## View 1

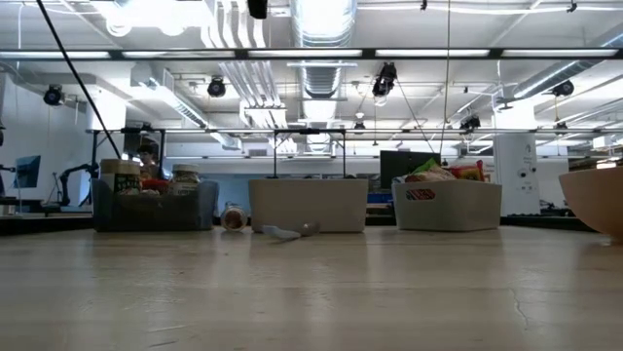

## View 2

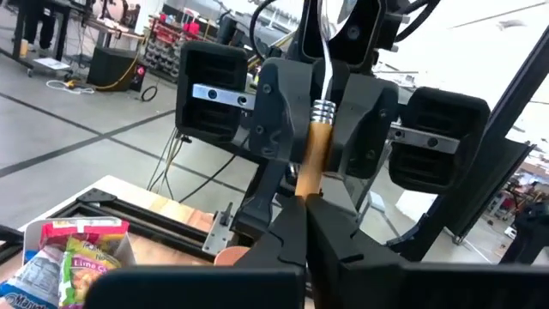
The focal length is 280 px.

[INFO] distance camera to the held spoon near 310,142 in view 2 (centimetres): 11.1
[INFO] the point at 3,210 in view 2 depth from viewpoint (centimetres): 158.8
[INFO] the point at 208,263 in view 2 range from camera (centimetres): 62.8
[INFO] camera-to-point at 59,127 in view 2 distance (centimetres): 266.2
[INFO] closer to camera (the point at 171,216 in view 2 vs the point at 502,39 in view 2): point at 171,216 in view 2
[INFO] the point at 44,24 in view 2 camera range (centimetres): 377.5
